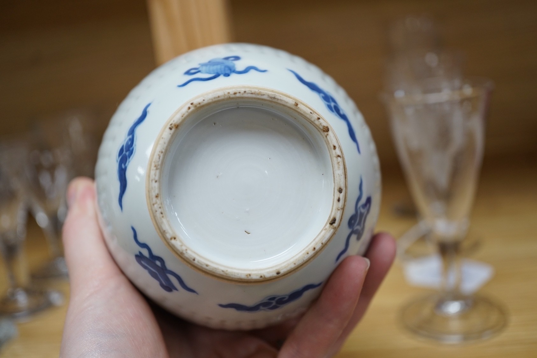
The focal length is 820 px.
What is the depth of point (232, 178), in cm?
35.5
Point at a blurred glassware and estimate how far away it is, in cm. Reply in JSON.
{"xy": [444, 198], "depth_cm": 48.7}
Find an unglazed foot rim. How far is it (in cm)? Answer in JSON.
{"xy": [178, 166], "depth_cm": 35.4}
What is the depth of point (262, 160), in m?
0.36
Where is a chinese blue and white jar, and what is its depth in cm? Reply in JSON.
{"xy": [237, 185], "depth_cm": 35.4}
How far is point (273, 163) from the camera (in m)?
0.36
